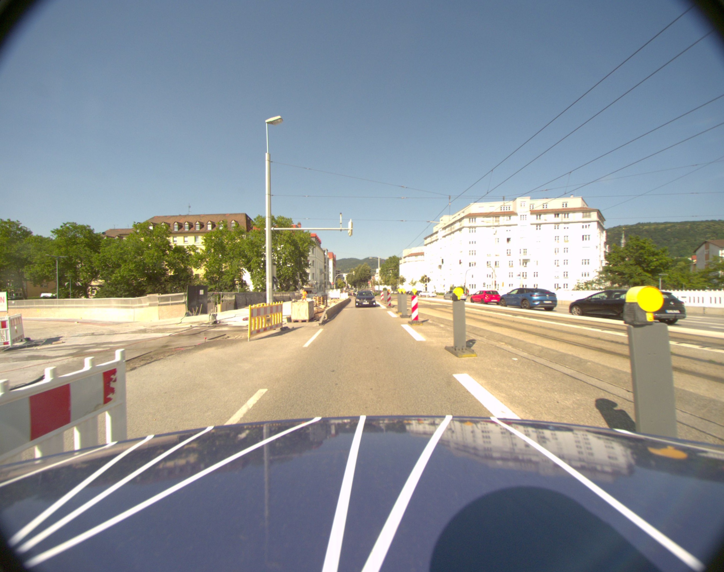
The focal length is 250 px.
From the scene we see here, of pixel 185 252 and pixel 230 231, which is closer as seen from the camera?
pixel 230 231

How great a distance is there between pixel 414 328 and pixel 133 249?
59.2 m

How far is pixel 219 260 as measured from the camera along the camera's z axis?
47.1 m

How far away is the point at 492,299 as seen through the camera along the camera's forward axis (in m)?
24.0

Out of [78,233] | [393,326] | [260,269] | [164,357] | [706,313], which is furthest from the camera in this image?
[78,233]

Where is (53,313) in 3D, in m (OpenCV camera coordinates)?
(-27.21, 2.19, 22.34)

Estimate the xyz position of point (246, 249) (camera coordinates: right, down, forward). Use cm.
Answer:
(-2049, -690, 4453)

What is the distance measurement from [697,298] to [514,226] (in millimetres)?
51637

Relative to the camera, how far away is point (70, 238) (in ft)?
167

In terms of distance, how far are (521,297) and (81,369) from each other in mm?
21859

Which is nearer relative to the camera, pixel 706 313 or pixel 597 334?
pixel 597 334

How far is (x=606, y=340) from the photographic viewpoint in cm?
692

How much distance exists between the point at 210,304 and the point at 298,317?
1066 centimetres

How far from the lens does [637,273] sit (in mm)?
42072

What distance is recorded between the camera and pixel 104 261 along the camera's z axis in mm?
48833

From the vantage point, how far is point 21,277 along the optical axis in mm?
53148

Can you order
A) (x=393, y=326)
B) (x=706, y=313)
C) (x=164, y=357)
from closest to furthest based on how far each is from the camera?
(x=164, y=357) → (x=393, y=326) → (x=706, y=313)

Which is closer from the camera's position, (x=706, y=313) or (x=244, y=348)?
(x=244, y=348)

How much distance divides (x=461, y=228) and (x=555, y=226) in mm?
20932

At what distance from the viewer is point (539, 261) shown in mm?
60740

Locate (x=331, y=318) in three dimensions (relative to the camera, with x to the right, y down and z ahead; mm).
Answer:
(-1795, 1638, 14072)

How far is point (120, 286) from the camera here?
4564 centimetres

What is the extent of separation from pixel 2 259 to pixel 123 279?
27215mm
